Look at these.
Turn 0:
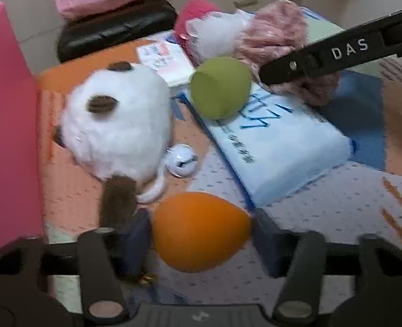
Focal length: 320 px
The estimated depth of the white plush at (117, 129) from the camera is 17.9 cm.
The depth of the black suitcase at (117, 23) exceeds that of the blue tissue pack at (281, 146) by 58.1 cm.
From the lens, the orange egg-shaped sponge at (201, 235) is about 13.9 cm away.
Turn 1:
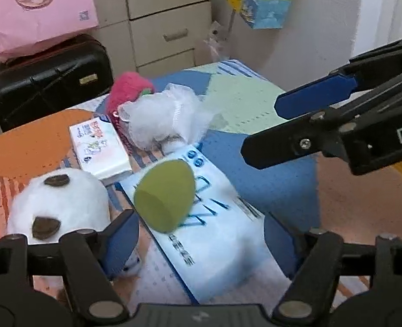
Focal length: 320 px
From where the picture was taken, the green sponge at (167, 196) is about 21.4 cm away.
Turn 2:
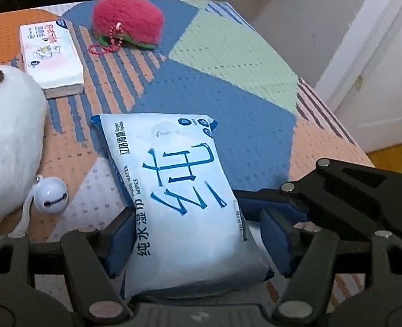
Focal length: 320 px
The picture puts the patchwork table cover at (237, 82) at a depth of 27.7 cm.
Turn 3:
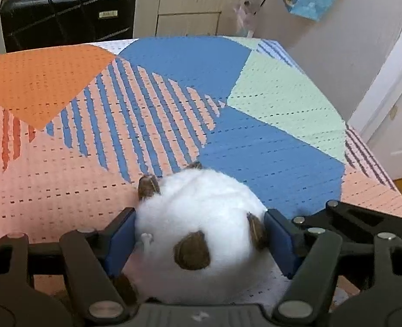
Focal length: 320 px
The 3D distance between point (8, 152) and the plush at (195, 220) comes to 16.1 cm.
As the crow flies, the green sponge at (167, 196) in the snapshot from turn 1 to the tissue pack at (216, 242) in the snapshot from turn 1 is 4.6 cm.
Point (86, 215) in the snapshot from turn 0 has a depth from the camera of 20.0 cm.
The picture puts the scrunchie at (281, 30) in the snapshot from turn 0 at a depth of 22.6 cm.
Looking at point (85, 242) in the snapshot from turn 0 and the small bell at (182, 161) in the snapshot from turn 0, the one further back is the small bell at (182, 161) in the snapshot from turn 0.
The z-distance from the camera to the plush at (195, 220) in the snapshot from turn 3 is 14.1 cm.
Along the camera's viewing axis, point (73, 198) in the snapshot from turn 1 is 18.7 cm out.
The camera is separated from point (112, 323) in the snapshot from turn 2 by 5.7 cm.
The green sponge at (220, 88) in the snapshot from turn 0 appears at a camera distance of 20.6 cm.
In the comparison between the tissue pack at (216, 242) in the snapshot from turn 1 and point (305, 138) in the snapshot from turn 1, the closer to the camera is point (305, 138) in the snapshot from turn 1.
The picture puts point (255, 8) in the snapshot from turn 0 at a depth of 112.8 cm.
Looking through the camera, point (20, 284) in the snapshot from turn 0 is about 6.3 cm away.
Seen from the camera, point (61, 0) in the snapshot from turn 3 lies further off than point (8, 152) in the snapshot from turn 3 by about 43.0 cm.
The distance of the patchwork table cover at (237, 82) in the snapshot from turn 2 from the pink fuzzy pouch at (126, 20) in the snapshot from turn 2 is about 11.0 cm.
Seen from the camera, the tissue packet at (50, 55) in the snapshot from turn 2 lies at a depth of 21.1 cm.
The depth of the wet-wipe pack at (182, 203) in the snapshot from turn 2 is 15.7 cm.
